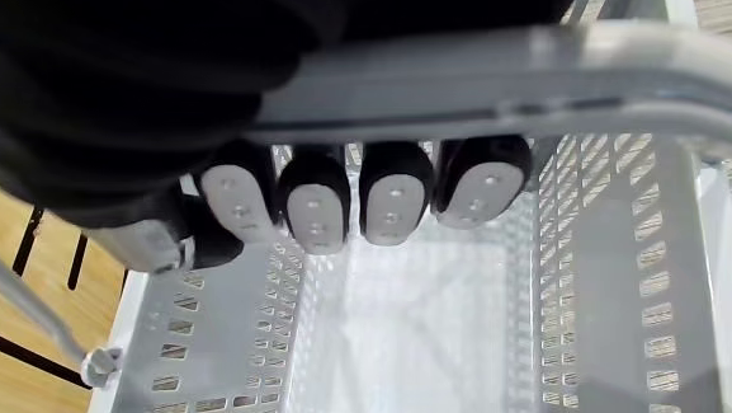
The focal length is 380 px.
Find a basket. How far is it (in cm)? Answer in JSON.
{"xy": [508, 380], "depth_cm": 31.4}
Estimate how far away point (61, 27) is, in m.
0.04
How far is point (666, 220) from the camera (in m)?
0.15
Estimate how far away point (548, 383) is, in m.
0.29
